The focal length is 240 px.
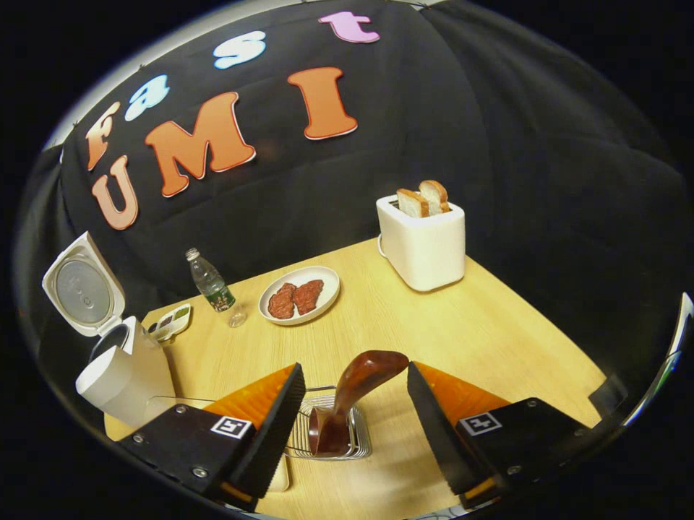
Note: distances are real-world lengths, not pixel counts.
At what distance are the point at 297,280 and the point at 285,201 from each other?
0.29 metres

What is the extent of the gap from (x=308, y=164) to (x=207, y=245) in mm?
461

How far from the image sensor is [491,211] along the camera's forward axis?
2.500ft

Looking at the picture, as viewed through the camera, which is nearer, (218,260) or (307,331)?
(307,331)

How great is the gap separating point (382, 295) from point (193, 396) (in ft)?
1.57

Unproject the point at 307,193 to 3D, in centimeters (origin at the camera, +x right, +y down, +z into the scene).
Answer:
(-12.2, -23.1, 67.8)

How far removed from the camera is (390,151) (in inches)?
25.38

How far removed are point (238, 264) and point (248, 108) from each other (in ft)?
1.97

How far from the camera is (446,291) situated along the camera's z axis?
1.317 ft

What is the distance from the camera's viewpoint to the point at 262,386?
0.10 metres

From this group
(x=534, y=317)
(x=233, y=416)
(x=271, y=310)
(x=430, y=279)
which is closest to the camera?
(x=233, y=416)

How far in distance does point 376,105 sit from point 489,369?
31.00 inches

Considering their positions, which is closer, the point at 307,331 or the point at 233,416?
the point at 233,416

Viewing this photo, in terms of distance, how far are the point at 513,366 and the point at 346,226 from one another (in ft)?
2.13

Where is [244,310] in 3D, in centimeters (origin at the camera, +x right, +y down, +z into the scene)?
(-27.0, 14.9, 55.3)

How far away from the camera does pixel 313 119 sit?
1.838 ft

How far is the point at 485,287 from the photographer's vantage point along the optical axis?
37.0cm

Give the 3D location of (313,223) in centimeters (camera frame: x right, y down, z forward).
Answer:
(-10.8, -13.3, 73.0)

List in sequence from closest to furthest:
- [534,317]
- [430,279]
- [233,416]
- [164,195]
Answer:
1. [233,416]
2. [534,317]
3. [430,279]
4. [164,195]

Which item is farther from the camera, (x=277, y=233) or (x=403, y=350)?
(x=277, y=233)

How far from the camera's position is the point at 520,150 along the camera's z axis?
48.8cm

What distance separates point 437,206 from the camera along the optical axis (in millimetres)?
366

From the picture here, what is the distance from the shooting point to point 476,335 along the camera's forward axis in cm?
29.1
